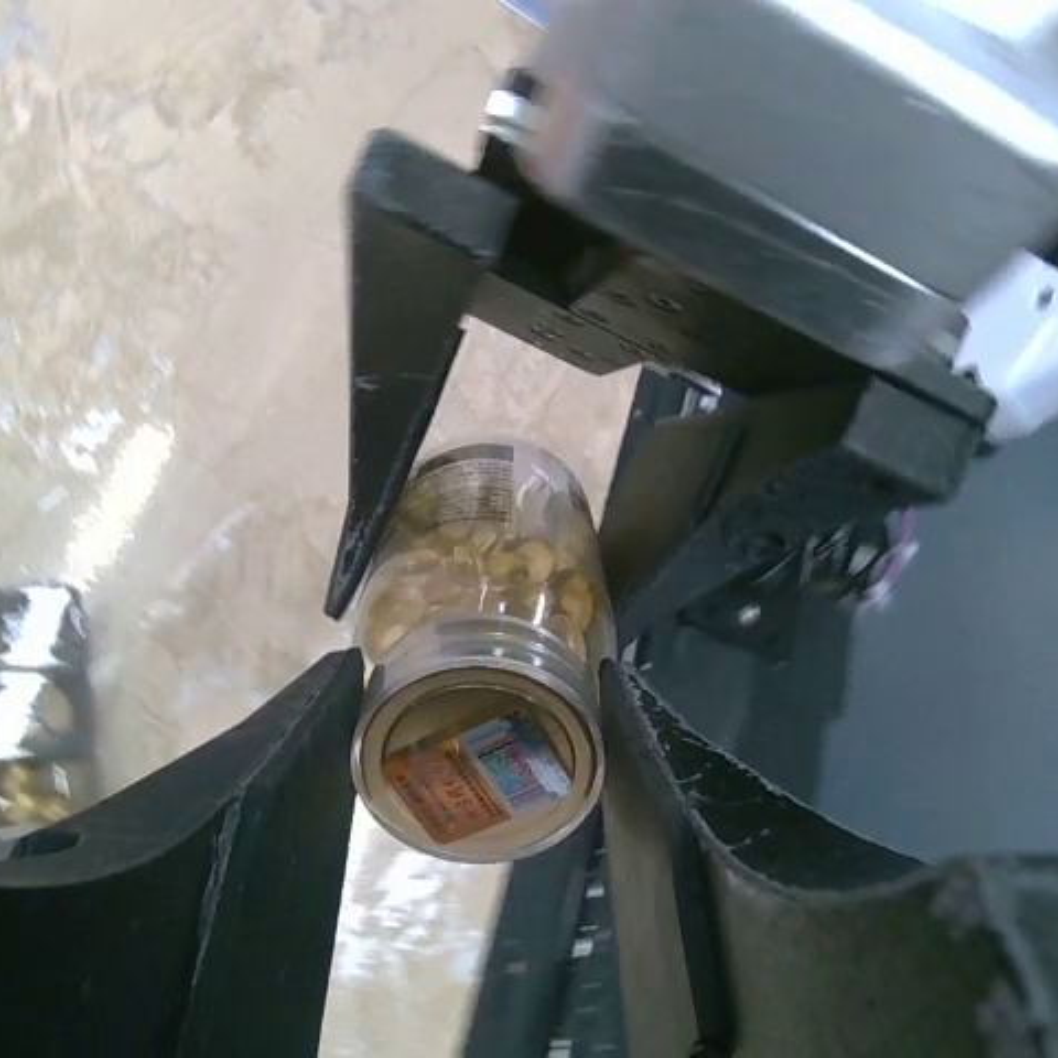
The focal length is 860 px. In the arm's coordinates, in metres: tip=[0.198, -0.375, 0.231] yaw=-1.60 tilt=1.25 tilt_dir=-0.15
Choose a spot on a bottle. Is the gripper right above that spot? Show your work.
Bottle: at (486, 633)
Spot straight below the gripper: (480, 677)
Gap right in the image ≈ -0.005 m
Gap up in the image ≈ 0.004 m
Image right, in the arm's axes = (cos(yaw), sin(yaw)) = (cos(-1.60), sin(-1.60)) = (-0.029, -1.000)
Image up, in the arm's axes = (-sin(yaw), cos(yaw)) = (1.000, -0.029)
Move = gap right * image right + gap up * image up = -0.005 * (-0.029, -1.000) + 0.004 * (1.000, -0.029) = (0.004, 0.005) m
Target = tip + move = (0.198, -0.375) + (0.004, 0.005) = (0.202, -0.370) m
Length of the move = sqrt(0.004^2 + 0.005^2) = 0.006 m
Lined up (within 0.02 m)? 0.006 < 0.02, so yes
